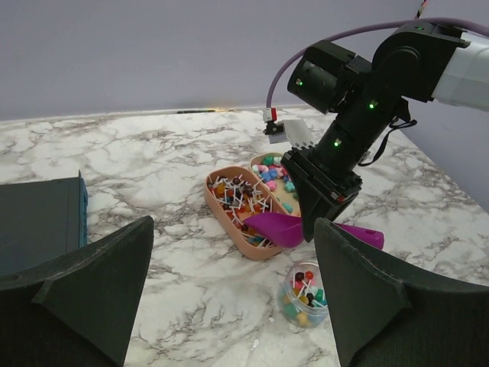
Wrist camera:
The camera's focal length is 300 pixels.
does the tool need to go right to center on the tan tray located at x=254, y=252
Yes
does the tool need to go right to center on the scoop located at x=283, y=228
Yes
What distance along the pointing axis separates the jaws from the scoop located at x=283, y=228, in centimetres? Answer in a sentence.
In the gripper's forward direction, the gap from the tips to the scoop located at x=283, y=228 measures 15.9 cm.
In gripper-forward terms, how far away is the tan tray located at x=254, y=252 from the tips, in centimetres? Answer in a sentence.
Measured along the approach axis, the fingertips are short of the tan tray located at x=254, y=252 by 14.9 cm.
